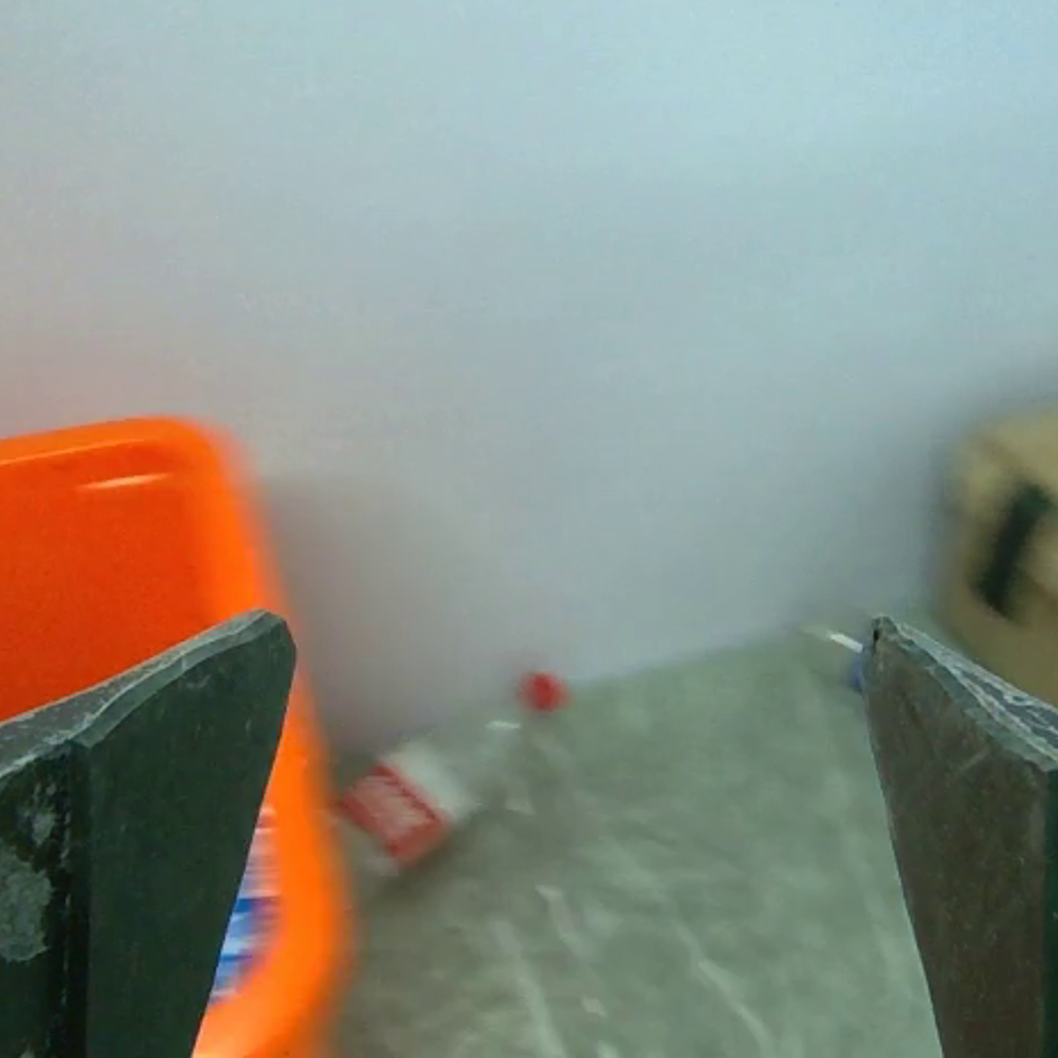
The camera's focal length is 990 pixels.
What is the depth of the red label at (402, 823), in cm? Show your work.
Real span ≈ 6.8 cm
Edges: (359, 780), (429, 850)
Apparent span = sqrt((429 - 359)^2 + (850 - 780)^2) = 99 px
Distance from the camera = focal length * real span / apparent span = 990 * 6.8 / 99 = 68.0 cm
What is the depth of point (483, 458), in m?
0.642
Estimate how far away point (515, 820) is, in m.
0.722
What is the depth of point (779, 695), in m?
0.822
